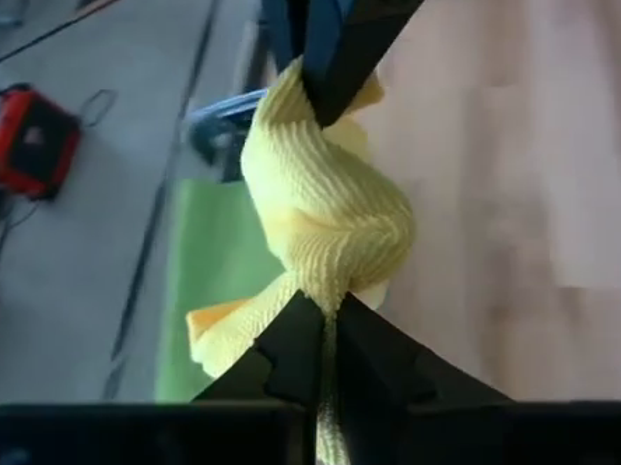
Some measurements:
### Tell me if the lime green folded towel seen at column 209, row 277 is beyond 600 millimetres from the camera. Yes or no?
No.

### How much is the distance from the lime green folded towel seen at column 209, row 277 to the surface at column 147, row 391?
1331 millimetres.

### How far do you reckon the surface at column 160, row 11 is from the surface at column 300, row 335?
3013 millimetres.

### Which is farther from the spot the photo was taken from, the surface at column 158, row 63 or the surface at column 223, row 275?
The surface at column 158, row 63.

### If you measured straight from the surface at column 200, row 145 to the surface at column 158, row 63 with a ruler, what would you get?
2177 millimetres.

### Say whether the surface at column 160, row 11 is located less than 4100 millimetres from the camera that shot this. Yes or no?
Yes.

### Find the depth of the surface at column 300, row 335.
79 millimetres.

